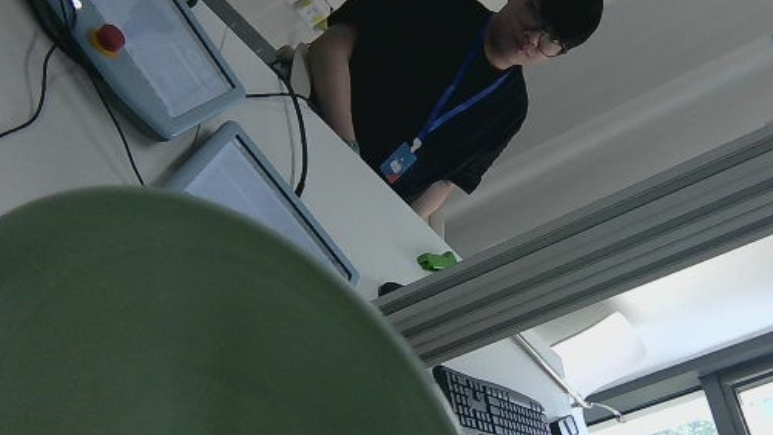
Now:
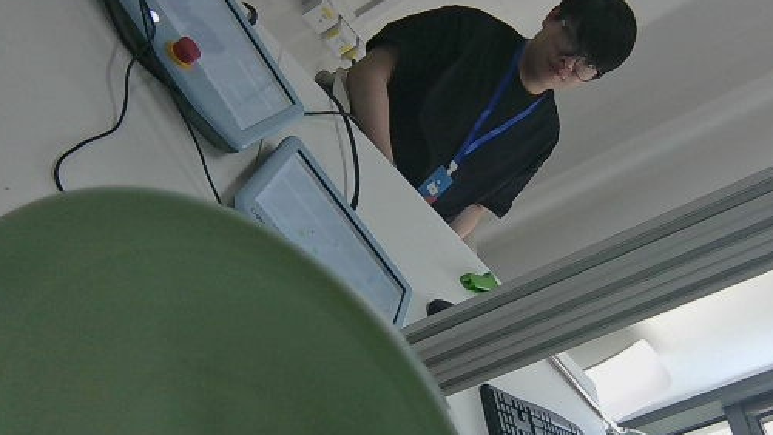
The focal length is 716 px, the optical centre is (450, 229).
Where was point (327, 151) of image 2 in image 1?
[273, 135]
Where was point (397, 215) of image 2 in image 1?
[349, 197]
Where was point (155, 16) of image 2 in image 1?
[76, 2]
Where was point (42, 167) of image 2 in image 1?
out of view
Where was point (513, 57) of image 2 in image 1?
[478, 32]
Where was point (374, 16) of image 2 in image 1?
out of view
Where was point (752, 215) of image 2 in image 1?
[623, 230]
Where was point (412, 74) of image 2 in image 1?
[374, 50]
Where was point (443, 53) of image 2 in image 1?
[405, 28]
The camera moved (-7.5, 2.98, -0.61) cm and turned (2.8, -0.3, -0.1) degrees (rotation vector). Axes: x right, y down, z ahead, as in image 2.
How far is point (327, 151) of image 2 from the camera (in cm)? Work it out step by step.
Match in image 1: (273, 135)
Lens distortion: small
With the camera's turn undone = (273, 135) rotated by (-2.8, 0.3, 0.1) degrees = (278, 170)
Disparity in x = 278 - 327 = -49 px
Pixels from centre = 278 - 450 = -172 px
Depth = (focal length · move right - pixels from centre · move ahead) / disparity = (716 · (-7.5) - (-172) · (-0.61)) / (-49) = (-5370 - 104.92) / (-49) = -5474.92 / (-49) = 111.7 cm
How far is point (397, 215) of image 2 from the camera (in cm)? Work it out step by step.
Match in image 1: (349, 197)
Lens distortion: small
With the camera's turn undone = (349, 197) rotated by (-2.8, 0.3, 0.1) degrees = (353, 232)
Disparity in x = 353 - 397 = -44 px
Pixels from centre = 353 - 450 = -97 px
Depth = (focal length · move right - pixels from centre · move ahead) / disparity = (716 · (-7.5) - (-97) · (-0.61)) / (-44) = (-5370 - 59.17) / (-44) = -5429.17 / (-44) = 123.4 cm
